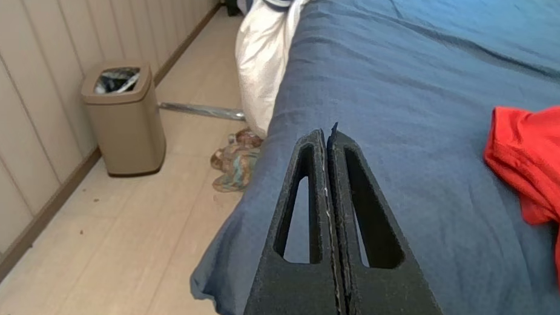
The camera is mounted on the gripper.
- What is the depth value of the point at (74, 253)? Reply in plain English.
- It's roughly 120.0 centimetres from the lens.
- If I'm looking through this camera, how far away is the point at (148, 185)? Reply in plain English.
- It's about 139.2 centimetres away.
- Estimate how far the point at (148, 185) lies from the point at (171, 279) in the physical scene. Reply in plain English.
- Close to 39.3 centimetres.
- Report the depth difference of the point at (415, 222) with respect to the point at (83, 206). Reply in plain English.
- About -95.4 centimetres.
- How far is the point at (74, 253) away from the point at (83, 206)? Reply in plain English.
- The distance is about 18.3 centimetres.
